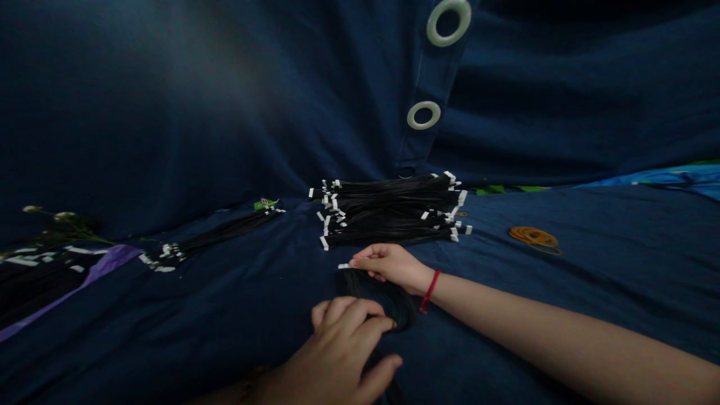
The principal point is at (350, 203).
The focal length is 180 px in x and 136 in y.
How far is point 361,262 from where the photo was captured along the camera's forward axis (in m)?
0.269

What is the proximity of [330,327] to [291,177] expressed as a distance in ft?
1.556

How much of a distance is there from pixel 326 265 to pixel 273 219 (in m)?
0.276

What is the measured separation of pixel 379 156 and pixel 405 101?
0.530 feet

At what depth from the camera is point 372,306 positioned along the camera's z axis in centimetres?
20.7

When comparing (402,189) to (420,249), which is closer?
(420,249)

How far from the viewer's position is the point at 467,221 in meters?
0.410

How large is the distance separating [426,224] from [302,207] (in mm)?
363

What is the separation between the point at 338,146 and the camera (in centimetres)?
45.7

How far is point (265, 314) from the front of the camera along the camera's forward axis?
0.250 meters

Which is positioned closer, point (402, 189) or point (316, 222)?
point (402, 189)

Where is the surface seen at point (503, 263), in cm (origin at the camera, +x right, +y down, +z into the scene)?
(24.7, 12.8, 28.8)

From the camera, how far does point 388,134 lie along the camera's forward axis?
1.420 feet

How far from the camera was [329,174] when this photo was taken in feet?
1.703

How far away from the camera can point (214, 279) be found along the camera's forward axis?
0.325m

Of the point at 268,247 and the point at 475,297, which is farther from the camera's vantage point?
the point at 268,247

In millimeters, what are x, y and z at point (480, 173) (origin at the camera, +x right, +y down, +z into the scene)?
(369, -115, 508)

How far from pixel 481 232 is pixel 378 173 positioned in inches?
12.19

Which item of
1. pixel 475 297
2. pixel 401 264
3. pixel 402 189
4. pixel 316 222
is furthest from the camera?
pixel 316 222

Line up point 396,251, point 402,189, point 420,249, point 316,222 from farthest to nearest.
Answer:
point 316,222, point 402,189, point 420,249, point 396,251

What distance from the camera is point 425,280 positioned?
0.228 m

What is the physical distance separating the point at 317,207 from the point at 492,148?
0.513 metres

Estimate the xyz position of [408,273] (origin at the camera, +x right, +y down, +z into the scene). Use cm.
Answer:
(7.7, 12.3, 23.8)
